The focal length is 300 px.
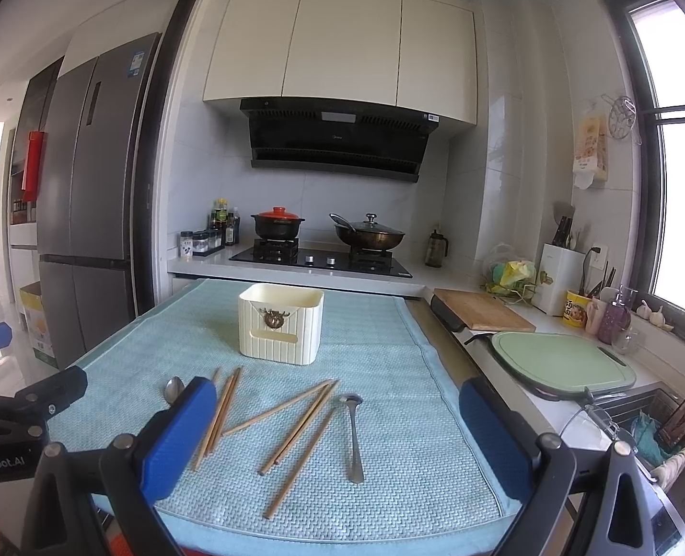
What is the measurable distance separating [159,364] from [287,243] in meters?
0.922

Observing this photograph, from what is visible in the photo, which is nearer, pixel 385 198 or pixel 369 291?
pixel 369 291

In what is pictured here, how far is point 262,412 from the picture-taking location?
1.363 feet

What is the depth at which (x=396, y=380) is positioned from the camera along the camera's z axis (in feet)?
1.823

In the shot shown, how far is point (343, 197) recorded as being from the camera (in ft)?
5.211

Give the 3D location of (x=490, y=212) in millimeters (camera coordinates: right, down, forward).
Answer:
(622, -282, 1113)

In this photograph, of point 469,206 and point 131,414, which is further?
point 469,206

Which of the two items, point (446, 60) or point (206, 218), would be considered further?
point (206, 218)

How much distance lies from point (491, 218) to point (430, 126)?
0.494m

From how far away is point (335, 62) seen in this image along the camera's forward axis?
1062 mm

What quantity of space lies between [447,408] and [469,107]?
4.192ft

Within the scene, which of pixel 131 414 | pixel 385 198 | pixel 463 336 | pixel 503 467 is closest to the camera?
pixel 503 467

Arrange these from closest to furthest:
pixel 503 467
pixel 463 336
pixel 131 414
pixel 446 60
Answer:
pixel 503 467 < pixel 131 414 < pixel 463 336 < pixel 446 60

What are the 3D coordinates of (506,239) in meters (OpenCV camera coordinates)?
(0.714, -0.173, 1.134)

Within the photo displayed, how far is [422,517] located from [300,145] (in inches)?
59.42

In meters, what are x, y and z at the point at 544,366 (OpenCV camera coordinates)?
(0.412, 0.173, 0.477)

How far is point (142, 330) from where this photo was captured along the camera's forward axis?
60.3 centimetres

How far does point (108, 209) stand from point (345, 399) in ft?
4.021

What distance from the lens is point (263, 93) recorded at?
109.3 centimetres

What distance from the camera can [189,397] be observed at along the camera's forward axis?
0.297ft

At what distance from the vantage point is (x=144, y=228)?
958 mm

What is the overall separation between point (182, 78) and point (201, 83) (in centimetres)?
18.4

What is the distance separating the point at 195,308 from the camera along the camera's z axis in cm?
78.4
